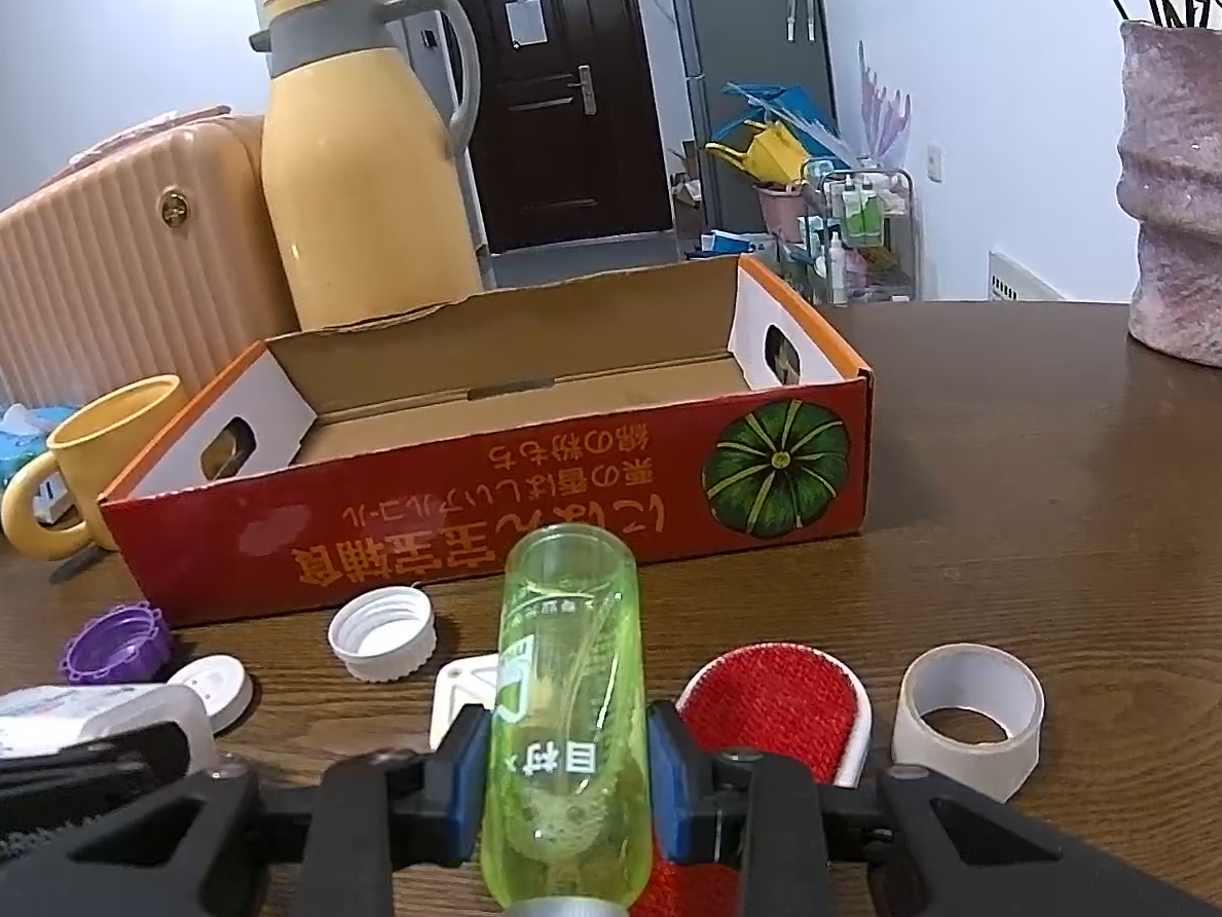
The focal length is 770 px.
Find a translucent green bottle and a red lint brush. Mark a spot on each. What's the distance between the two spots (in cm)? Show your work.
Translucent green bottle: pixel (565, 653), depth ~ 13.9 cm
Red lint brush: pixel (770, 704), depth ~ 20.1 cm
Gap in the image plane ~ 6.1 cm
Depth gap = 20.1 - 13.9 = 6.2 cm
Straight-line distance = sqrt(gap in the image plane**2 + depth gap**2) = sqrt(6.1**2 + 6.2**2) = 8.7 cm
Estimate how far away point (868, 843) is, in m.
0.085
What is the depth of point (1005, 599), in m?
0.257
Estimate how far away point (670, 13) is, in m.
3.609
